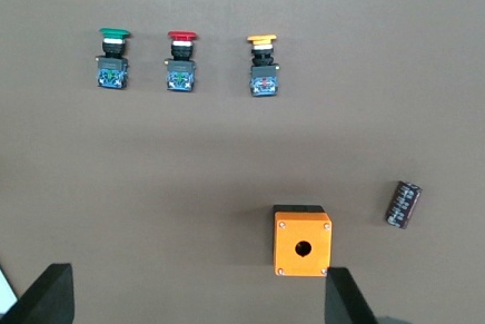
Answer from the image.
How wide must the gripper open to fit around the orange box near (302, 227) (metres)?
0.073
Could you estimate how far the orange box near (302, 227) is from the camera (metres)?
0.566
